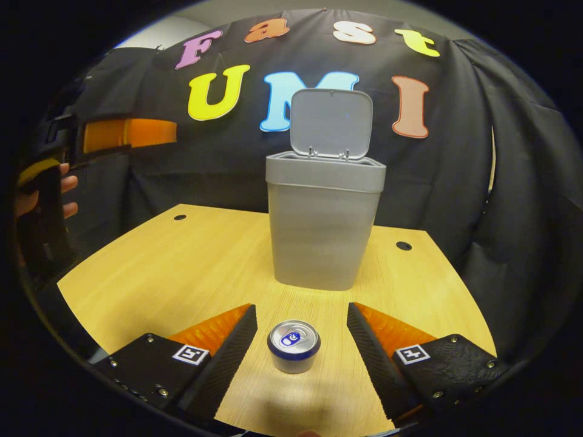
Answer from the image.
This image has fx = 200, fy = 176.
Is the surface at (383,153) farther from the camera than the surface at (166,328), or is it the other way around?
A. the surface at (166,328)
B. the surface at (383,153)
B
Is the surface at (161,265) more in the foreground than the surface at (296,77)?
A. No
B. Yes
B
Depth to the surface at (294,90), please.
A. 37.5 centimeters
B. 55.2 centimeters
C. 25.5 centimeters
B
